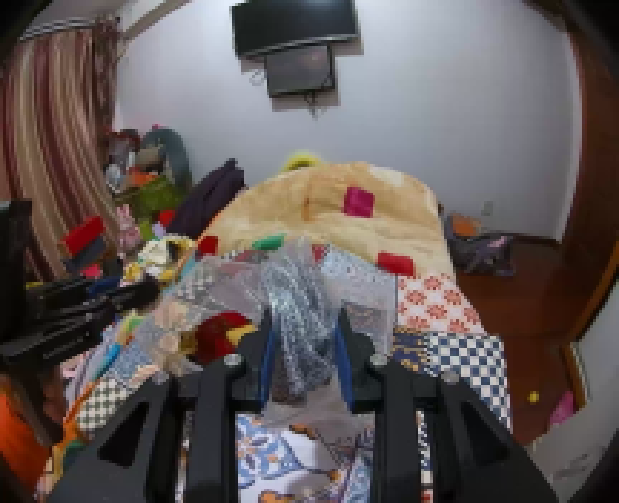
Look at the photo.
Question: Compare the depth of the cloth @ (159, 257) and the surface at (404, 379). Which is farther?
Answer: the cloth @ (159, 257)

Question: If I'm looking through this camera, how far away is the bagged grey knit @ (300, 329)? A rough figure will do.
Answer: 4 inches

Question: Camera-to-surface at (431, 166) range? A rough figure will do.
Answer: 49 inches

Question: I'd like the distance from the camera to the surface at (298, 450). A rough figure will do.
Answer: 7 inches

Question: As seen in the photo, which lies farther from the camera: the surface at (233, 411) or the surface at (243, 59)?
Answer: the surface at (243, 59)

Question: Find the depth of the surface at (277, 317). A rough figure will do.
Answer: 4 inches

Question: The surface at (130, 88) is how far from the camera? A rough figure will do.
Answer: 50 inches

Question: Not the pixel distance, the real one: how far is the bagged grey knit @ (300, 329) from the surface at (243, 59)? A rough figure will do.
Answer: 65 inches

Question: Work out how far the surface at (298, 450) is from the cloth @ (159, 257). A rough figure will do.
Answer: 9 inches

